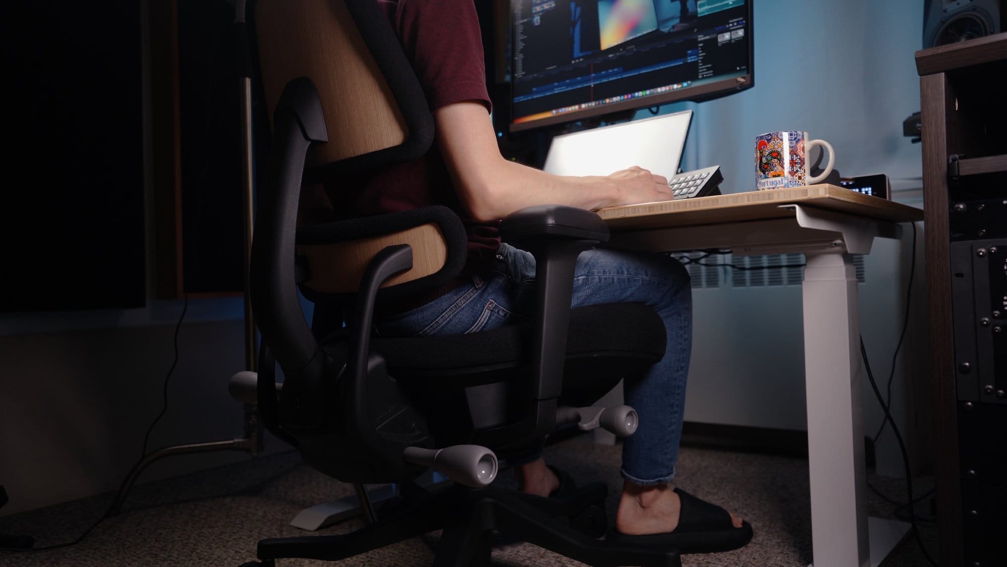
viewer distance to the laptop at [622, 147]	70.2 inches.
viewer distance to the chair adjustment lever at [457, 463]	39.9 inches.
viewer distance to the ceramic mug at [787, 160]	53.3 inches.
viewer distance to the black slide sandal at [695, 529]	60.1 inches.
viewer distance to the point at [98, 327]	82.1 inches.
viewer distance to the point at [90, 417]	81.0 inches.
